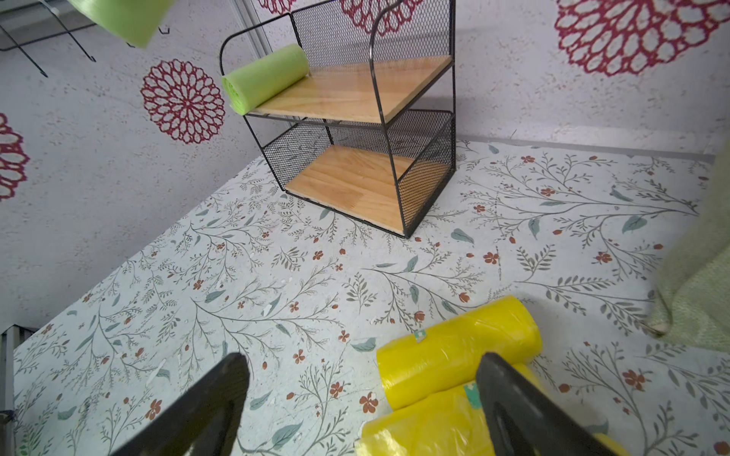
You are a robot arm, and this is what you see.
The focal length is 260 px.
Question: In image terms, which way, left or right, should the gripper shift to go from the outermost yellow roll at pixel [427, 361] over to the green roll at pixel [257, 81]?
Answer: Left.

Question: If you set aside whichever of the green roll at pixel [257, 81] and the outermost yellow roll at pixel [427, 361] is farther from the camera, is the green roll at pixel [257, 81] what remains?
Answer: No.

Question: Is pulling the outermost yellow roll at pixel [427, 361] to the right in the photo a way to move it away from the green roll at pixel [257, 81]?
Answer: Yes.

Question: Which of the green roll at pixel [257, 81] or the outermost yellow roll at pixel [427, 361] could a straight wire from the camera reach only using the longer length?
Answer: The green roll.

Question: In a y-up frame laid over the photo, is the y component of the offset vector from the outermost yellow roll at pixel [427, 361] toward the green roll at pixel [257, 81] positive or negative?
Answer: Positive.

